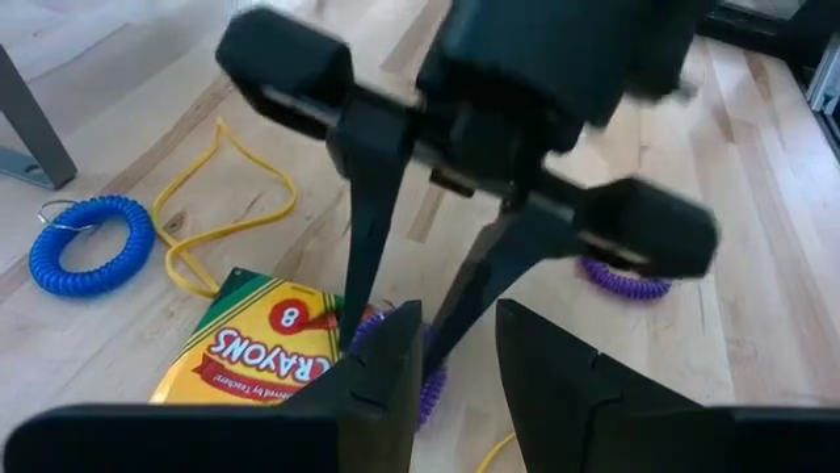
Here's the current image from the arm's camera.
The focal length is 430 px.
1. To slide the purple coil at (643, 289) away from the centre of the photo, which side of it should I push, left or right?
left
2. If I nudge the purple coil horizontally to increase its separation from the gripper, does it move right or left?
right
